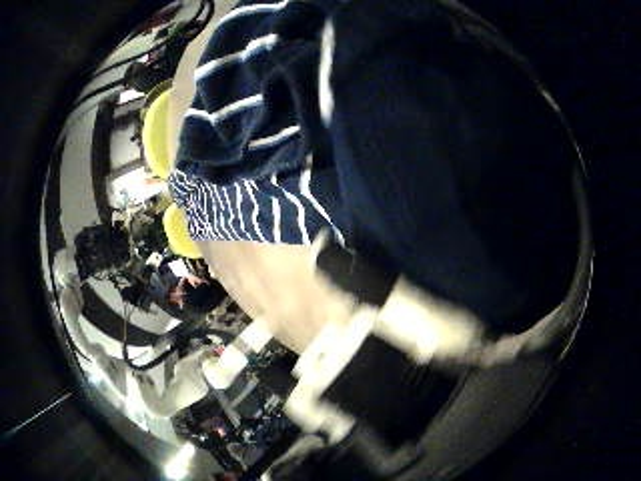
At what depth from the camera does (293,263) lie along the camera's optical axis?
0.526 ft

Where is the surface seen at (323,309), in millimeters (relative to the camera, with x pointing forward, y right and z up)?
(171, 9, -87)

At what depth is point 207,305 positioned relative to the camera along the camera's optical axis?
122.4cm

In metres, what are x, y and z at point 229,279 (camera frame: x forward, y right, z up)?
(0.347, -0.222, -0.110)

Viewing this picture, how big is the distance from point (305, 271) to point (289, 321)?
15.6 cm

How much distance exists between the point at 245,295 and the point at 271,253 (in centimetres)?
22.5

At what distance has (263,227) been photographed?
143mm

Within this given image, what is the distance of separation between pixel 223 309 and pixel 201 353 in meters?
1.132

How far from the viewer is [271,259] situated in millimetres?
182

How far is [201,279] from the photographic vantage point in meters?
1.304

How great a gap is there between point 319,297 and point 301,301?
0.038 metres

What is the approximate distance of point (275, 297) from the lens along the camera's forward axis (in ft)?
0.755

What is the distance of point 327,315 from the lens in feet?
0.568

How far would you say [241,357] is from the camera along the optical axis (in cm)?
39.2

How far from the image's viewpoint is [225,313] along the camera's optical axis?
130.8cm

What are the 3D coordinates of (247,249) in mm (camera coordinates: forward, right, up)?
(207, -99, -18)
